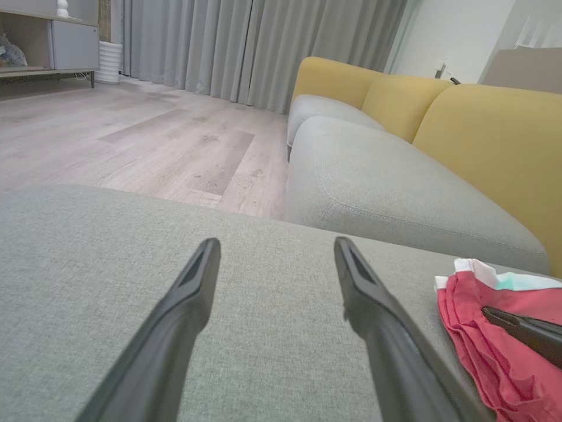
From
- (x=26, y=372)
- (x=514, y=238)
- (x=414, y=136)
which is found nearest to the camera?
(x=26, y=372)

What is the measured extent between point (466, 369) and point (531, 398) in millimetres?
41

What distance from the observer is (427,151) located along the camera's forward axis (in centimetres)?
135.8

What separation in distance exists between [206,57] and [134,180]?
2.685 m

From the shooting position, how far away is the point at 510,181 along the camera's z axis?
0.839 meters

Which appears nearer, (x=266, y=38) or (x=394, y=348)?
(x=394, y=348)

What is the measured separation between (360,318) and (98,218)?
29.8 cm

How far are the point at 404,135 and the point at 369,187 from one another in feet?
3.776

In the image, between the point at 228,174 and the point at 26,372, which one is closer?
the point at 26,372

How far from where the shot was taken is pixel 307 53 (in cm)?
326.9

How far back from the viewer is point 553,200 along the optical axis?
695 mm

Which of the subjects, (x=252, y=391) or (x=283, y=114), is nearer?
(x=252, y=391)

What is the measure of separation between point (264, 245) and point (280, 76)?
11.323 feet

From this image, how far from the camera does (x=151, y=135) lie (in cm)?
169.2

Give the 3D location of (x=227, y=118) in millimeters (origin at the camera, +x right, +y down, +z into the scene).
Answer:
(-481, -827, 2596)

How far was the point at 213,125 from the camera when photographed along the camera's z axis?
7.352 ft

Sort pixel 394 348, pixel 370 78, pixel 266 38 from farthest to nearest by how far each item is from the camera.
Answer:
pixel 266 38 > pixel 370 78 > pixel 394 348

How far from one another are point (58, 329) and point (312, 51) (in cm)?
363.7

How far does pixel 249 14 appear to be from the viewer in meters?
3.109

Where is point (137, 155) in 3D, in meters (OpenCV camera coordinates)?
(-0.701, -0.273, 1.389)

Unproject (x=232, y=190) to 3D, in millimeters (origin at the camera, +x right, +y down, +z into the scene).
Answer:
(-217, -93, 1291)

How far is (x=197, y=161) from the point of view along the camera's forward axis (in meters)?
1.492

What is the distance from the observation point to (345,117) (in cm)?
173.9
